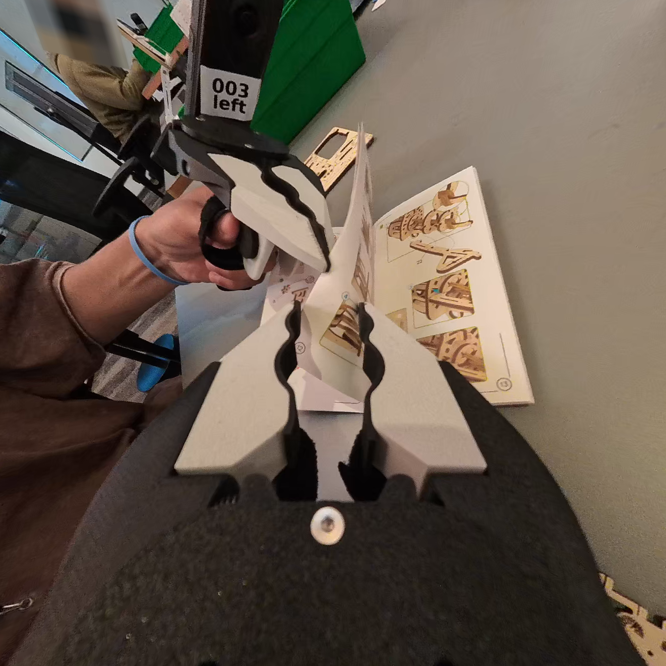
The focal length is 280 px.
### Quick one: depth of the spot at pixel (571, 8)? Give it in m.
~0.224 metres

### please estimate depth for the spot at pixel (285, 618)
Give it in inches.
~1.6 inches

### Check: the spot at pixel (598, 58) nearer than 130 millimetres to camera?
nope

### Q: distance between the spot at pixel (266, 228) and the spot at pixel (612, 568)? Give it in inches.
~8.1 inches

